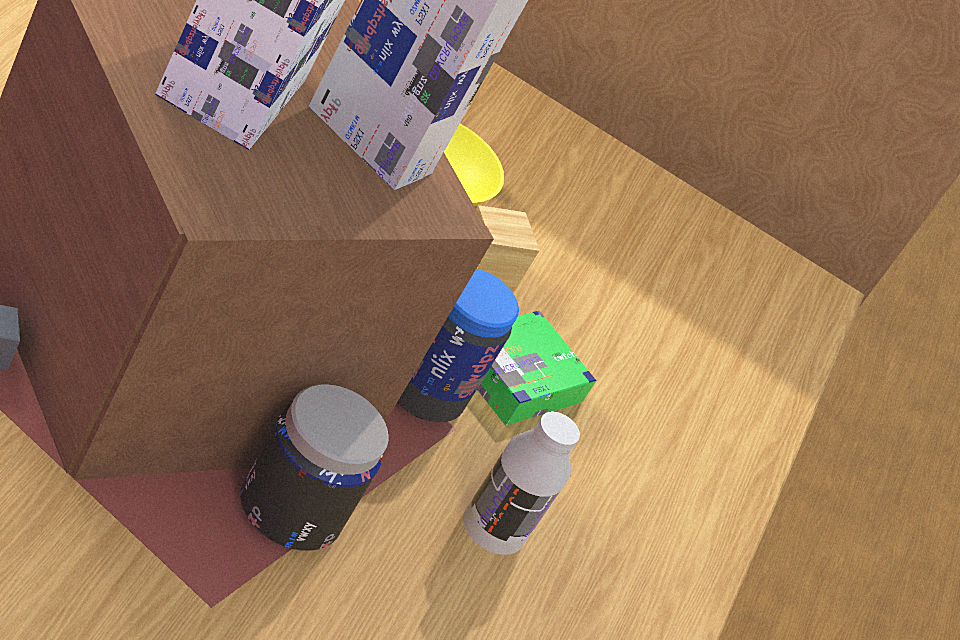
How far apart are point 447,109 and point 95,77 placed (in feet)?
0.745

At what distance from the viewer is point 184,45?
1.459 m

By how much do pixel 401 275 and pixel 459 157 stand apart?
0.454 metres

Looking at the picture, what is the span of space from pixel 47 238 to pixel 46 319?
0.179ft

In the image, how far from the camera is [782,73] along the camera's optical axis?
2.072 meters

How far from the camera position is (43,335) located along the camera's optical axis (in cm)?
156.8

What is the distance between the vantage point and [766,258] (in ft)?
6.793

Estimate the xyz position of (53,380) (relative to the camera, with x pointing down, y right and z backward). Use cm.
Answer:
(4.1, -28.6, -155.7)

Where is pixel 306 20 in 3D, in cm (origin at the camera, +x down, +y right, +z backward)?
(-18.3, -10.6, -142.1)

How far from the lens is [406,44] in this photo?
1.478 metres

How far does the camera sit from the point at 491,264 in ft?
6.101

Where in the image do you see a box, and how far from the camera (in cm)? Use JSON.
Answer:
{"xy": [534, 373], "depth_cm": 177.8}

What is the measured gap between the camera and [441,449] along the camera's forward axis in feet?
5.629

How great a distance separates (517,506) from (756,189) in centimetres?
61.4

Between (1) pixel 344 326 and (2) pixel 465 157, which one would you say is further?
(2) pixel 465 157

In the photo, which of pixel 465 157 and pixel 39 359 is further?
pixel 465 157

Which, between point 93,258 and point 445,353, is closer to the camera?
point 93,258

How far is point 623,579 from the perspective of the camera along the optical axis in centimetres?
170.1
